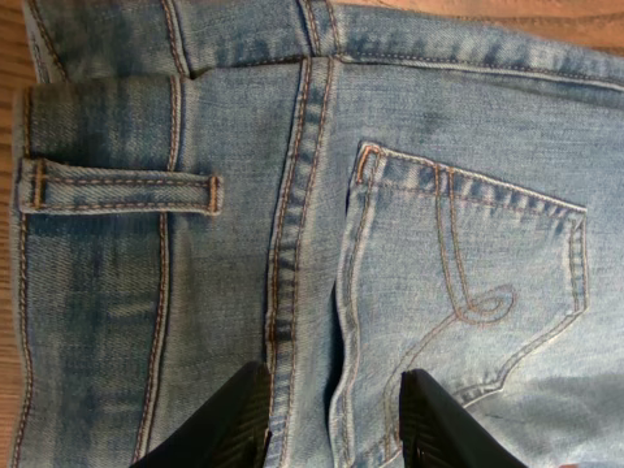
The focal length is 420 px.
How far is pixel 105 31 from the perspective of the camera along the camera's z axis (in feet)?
0.41

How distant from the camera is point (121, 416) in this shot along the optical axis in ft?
0.42

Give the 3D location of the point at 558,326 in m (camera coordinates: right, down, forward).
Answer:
(0.131, 0.049, 0.216)

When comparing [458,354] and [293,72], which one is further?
[458,354]

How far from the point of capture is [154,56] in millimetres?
129

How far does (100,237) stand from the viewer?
11.2 cm

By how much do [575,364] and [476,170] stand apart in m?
0.16

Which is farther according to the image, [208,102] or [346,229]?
[346,229]

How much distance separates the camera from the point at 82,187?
105 millimetres

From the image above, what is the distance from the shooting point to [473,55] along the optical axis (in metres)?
0.15

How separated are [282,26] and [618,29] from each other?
148mm

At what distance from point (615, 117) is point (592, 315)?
0.352 ft

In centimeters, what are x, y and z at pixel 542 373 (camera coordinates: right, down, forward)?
(13.5, 8.2, 23.7)

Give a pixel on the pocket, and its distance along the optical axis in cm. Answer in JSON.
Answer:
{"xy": [467, 286], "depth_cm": 18.2}

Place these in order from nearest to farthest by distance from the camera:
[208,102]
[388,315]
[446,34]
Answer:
[208,102] < [446,34] < [388,315]

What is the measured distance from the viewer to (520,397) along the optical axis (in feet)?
0.77

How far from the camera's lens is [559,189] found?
0.18 metres
